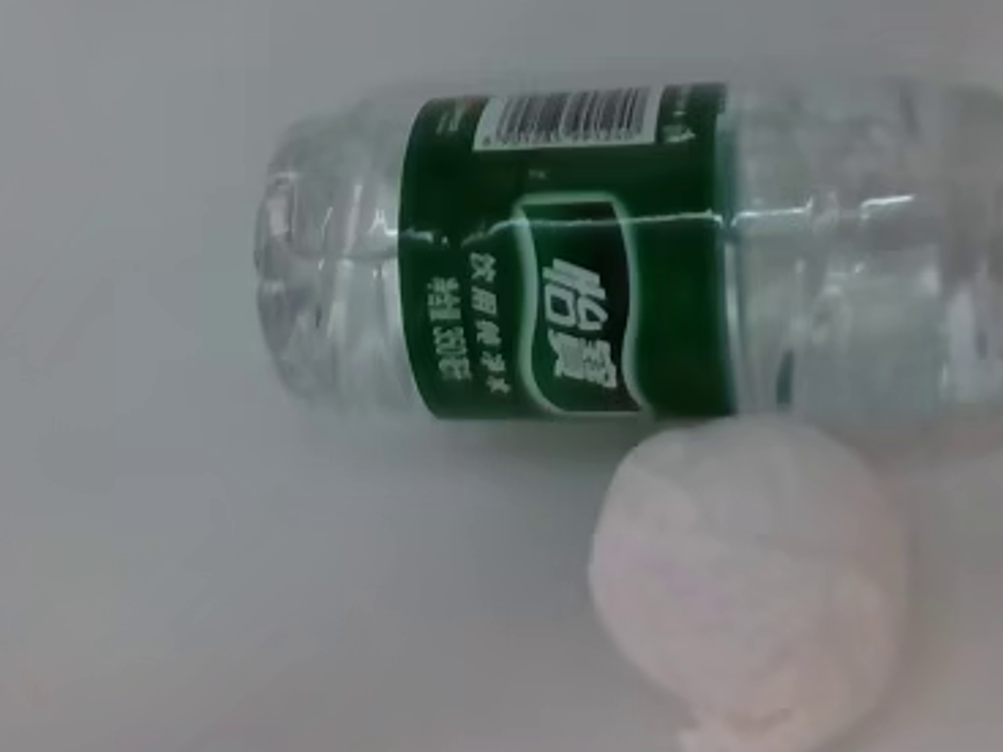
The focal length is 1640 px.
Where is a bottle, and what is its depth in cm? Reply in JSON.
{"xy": [592, 279], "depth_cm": 26.7}
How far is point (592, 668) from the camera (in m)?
0.287
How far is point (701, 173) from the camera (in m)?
0.268
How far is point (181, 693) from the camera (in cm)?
30.4
